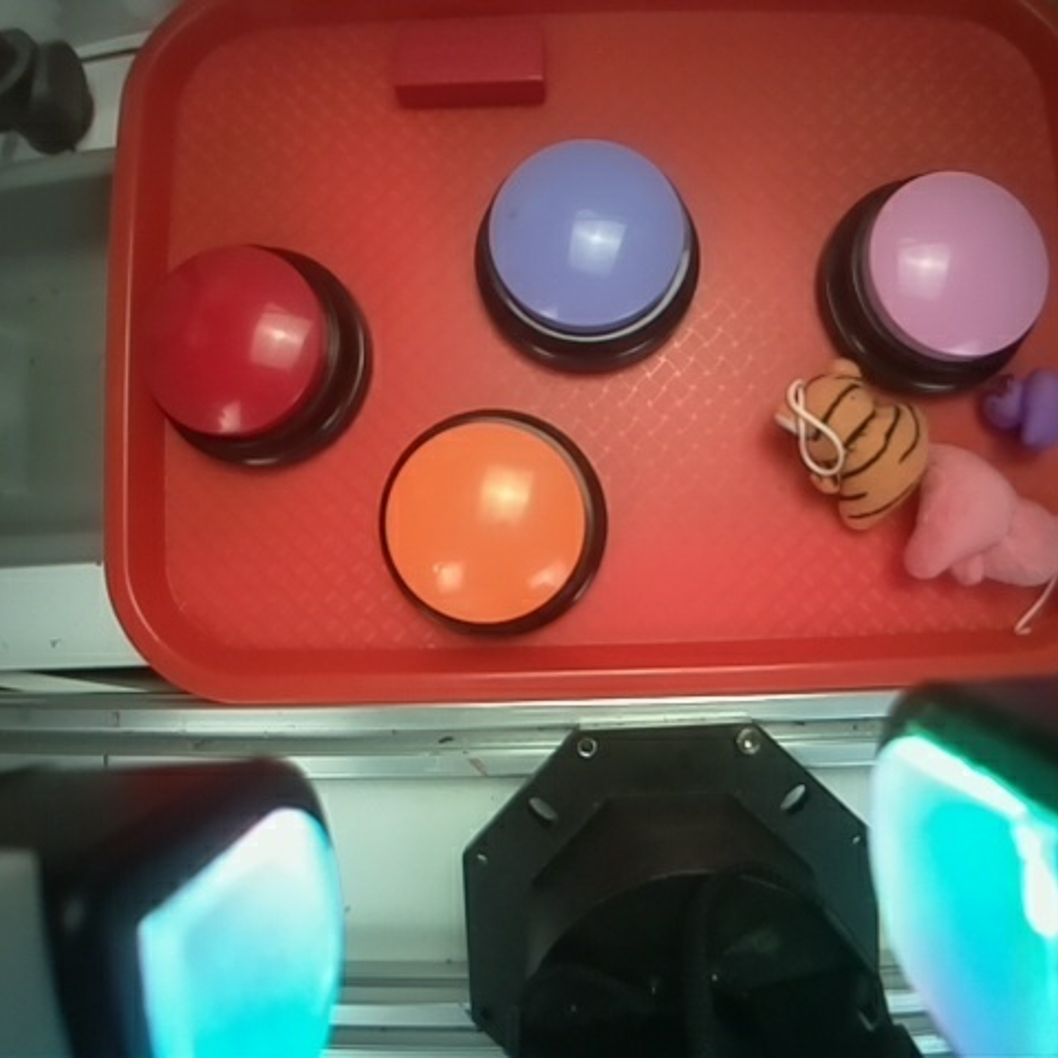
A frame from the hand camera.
Operator: How wide does the hand have to open to take the orange button at column 488, row 523 in millimeters?
Robot: About 79 mm, judging by the image.
Operator: Tell me the distance from the viewpoint to the red tray. I need it in millimeters.
Robot: The depth is 275 mm.
Operator: How far away from the viewer does the red button at column 252, row 351 sit in millimeters?
Robot: Somewhere near 256 mm.
Operator: What's the as-the-crow-flies distance from the red tray at column 186, row 640 to the red button at column 252, row 351 in millimeters?
Robot: About 114 mm, straight-line.
